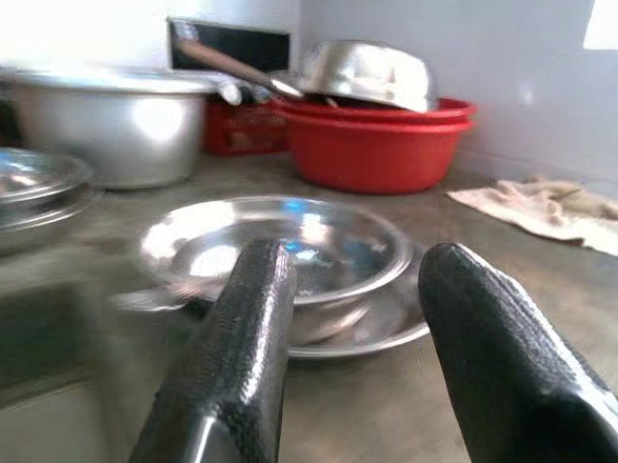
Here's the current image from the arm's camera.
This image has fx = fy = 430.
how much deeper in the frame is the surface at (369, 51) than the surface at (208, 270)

23.4 centimetres

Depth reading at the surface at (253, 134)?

69.7 centimetres

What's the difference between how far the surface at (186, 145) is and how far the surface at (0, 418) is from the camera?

19.4 centimetres

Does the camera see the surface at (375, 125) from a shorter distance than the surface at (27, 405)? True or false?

false

